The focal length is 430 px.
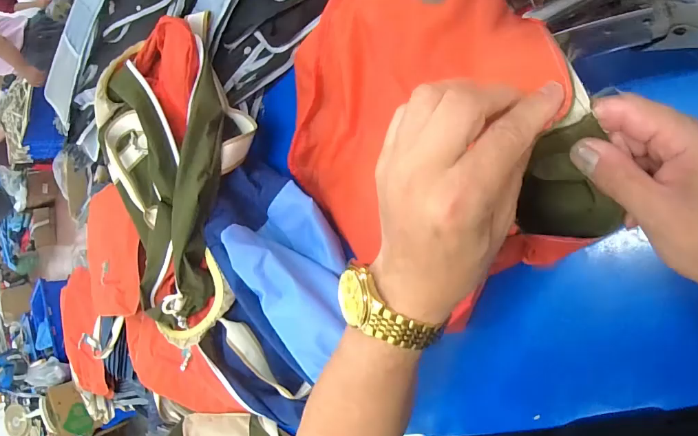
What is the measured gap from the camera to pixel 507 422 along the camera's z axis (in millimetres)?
398

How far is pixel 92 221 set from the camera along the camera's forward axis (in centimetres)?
102.3

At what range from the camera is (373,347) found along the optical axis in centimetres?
26.2

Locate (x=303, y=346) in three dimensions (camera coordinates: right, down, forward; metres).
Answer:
(-0.053, 0.137, 0.452)

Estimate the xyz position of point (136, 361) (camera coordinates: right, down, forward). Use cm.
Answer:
(-51.1, 29.0, 85.5)

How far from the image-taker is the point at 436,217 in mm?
188

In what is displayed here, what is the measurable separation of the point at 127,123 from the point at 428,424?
0.642m

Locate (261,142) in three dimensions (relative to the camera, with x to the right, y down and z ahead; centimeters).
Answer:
(-13.2, -11.3, 61.6)

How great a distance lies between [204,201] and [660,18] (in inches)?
19.23

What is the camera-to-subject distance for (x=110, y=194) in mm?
962

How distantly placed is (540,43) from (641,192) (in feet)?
0.327

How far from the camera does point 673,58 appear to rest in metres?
0.265

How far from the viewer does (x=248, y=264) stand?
0.463 meters

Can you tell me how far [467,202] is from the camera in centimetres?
18.4

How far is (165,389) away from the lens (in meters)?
0.797
